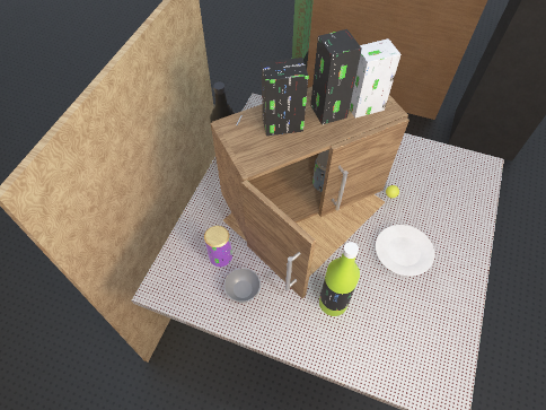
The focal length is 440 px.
Operator: Is distance camera to the box located at (283, 96) smaller than 200 centimeters? Reply YES or NO.
Robot: YES
Operator: Say the depth of the bowl located at (241, 285). Measure in cm. Just the number.
Robot: 118
Operator: What's the length of the vector from the spot at pixel (208, 208) to the box located at (283, 96) in cm? Just the number.
Robot: 48
Operator: Say the depth of the plate located at (405, 250). Measure in cm. Just the number.
Robot: 124
Operator: More than 290 centimeters between the camera and the spot at pixel (202, 342)? Reply YES or NO.
Robot: NO
Operator: If you stretched a string from the spot at pixel (389, 166) straight to the bowl located at (241, 285), how long would it be in cm? Just the number.
Robot: 54
Operator: Which is farther away in this picture, the spot at pixel (208, 208) or the spot at pixel (473, 324)?
Robot: spot at pixel (208, 208)
Operator: What depth would a depth sensor at the camera report for the spot at pixel (152, 133) in cm? Just the number.
Robot: 136
